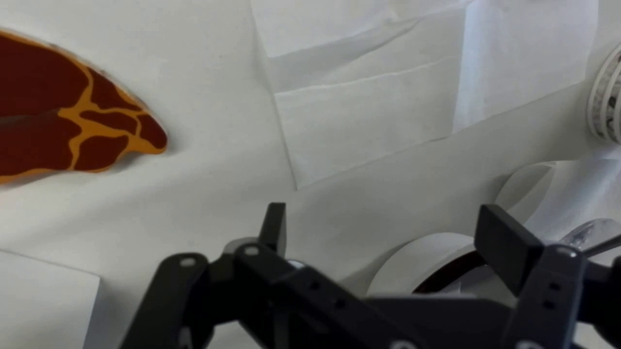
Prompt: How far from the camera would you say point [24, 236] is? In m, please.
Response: 0.172

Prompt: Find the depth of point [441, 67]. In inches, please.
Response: 8.7

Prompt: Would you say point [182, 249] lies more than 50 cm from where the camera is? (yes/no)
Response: No.

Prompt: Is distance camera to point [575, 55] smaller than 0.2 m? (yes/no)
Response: No.

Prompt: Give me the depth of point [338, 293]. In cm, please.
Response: 8.8

